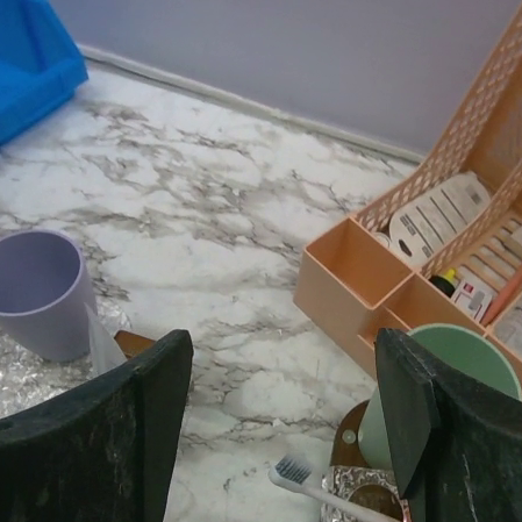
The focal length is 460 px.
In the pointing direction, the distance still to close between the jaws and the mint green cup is 82 millimeters.
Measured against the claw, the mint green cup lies right.
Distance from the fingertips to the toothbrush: 116 millimeters.
